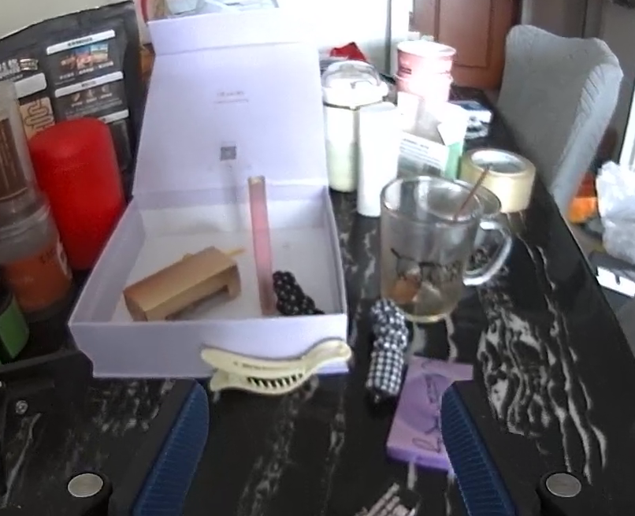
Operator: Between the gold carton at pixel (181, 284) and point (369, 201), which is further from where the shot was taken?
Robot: point (369, 201)
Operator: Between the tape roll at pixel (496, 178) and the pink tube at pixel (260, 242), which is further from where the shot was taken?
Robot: the tape roll
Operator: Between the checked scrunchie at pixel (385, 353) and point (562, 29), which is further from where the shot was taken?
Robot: point (562, 29)
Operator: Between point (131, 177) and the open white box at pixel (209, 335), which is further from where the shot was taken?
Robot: point (131, 177)
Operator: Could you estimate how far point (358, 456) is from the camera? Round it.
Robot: roughly 32 cm
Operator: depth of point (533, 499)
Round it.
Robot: roughly 7 cm
